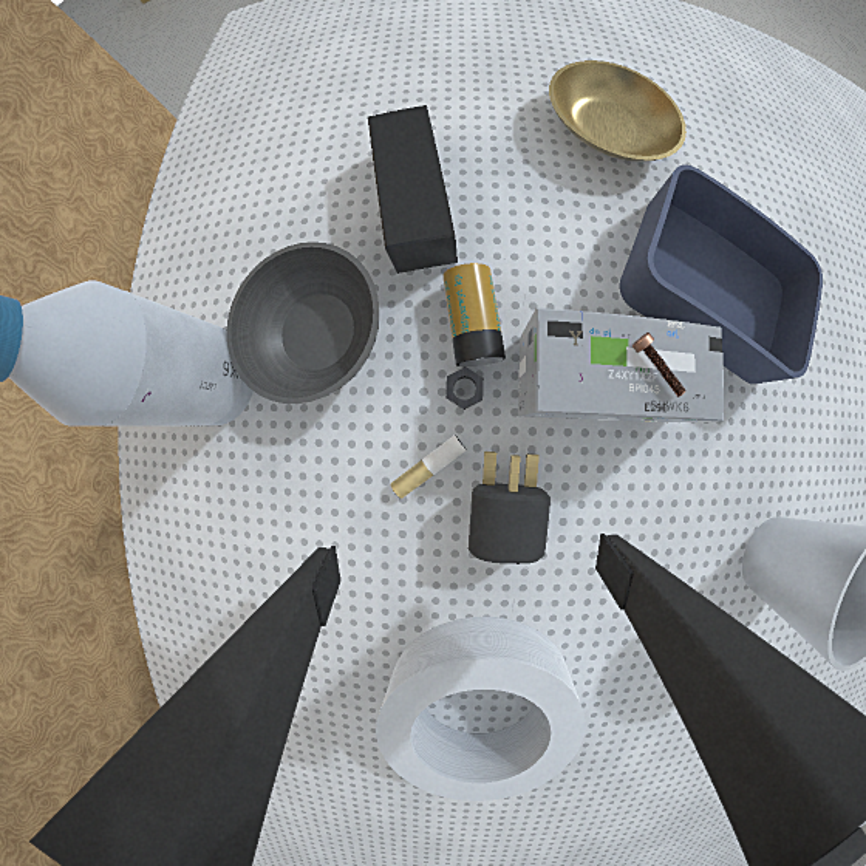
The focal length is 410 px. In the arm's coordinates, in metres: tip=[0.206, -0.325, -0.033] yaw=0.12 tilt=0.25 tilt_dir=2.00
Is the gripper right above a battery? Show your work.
Battery: pixel (427, 467)
Where the gripper would land: (471, 524)
Offset right in the picture ~ -0.022 m
Offset up in the picture ~ 0.027 m
Picture right, in the arm's axes = (cos(yaw), sin(yaw)) = (cos(0.12), sin(0.12)) = (0.993, 0.120)
Picture up, in the arm's axes = (-sin(yaw), cos(yaw)) = (-0.120, 0.993)
Move = offset right * picture right + offset up * picture up = -0.022 * (0.993, 0.120) + 0.027 * (-0.120, 0.993) = (-0.025, 0.024) m
Target = tip + move = (0.206, -0.325) + (-0.025, 0.024) = (0.181, -0.301) m
Length of the move = sqrt((-0.025)**2 + 0.024**2) = 0.035 m
Lined up (within 0.02 m)? 0.035 >= 0.02, so no
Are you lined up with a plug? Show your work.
Plug: pixel (509, 514)
Where the gripper would land: (471, 524)
Offset right in the picture ~ 0.018 m
Offset up in the picture ~ 0.007 m
Picture right, in the arm's axes = (cos(yaw), sin(yaw)) = (cos(0.12), sin(0.12)) = (0.993, 0.120)
Picture up, in the arm's axes = (-sin(yaw), cos(yaw)) = (-0.120, 0.993)
Move = offset right * picture right + offset up * picture up = 0.018 * (0.993, 0.120) + 0.007 * (-0.120, 0.993) = (0.017, 0.009) m
Target = tip + move = (0.206, -0.325) + (0.017, 0.009) = (0.223, -0.316) m
Length of the move = sqrt(0.017**2 + 0.009**2) = 0.019 m
Lined up (within 0.02 m)? 0.019 < 0.02, so yes
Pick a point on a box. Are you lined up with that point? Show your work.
Box: pixel (613, 370)
Where the gripper would land: (471, 524)
Offset right in the picture ~ 0.061 m
Offset up in the picture ~ 0.068 m
Picture right, in the arm's axes = (cos(yaw), sin(yaw)) = (cos(0.12), sin(0.12)) = (0.993, 0.120)
Picture up, in the arm's axes = (-sin(yaw), cos(yaw)) = (-0.120, 0.993)
Move = offset right * picture right + offset up * picture up = 0.061 * (0.993, 0.120) + 0.068 * (-0.120, 0.993) = (0.052, 0.075) m
Target = tip + move = (0.206, -0.325) + (0.052, 0.075) = (0.258, -0.250) m
Length of the move = sqrt(0.052**2 + 0.075**2) = 0.091 m
Lined up (within 0.02 m)? 0.091 >= 0.02, so no
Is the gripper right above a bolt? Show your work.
Bolt: pixel (659, 362)
Where the gripper would land: (471, 524)
Offset right in the picture ~ 0.080 m
Offset up in the picture ~ 0.070 m
Picture right, in the arm's axes = (cos(yaw), sin(yaw)) = (cos(0.12), sin(0.12)) = (0.993, 0.120)
Picture up, in the arm's axes = (-sin(yaw), cos(yaw)) = (-0.120, 0.993)
Move = offset right * picture right + offset up * picture up = 0.080 * (0.993, 0.120) + 0.070 * (-0.120, 0.993) = (0.071, 0.079) m
Target = tip + move = (0.206, -0.325) + (0.071, 0.079) = (0.277, -0.246) m
Length of the move = sqrt(0.071**2 + 0.079**2) = 0.106 m
Lined up (within 0.02 m)? 0.106 >= 0.02, so no
